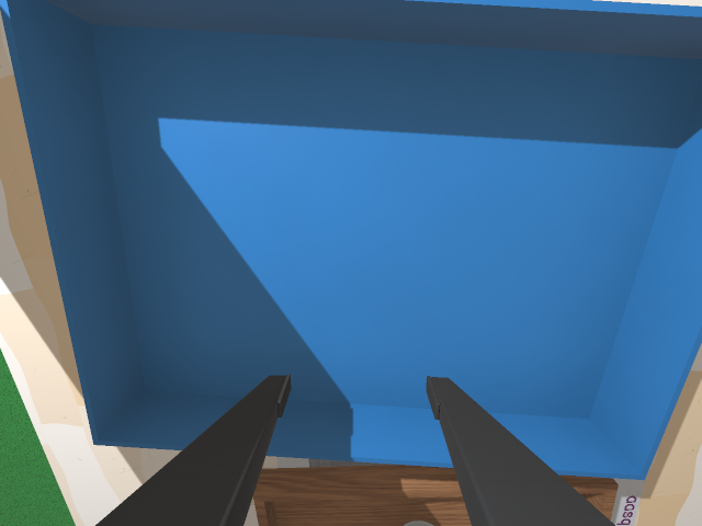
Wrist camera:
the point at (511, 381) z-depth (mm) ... 168
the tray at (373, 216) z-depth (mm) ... 145
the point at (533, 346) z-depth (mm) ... 162
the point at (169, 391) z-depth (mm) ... 174
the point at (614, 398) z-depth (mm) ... 158
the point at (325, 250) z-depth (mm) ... 150
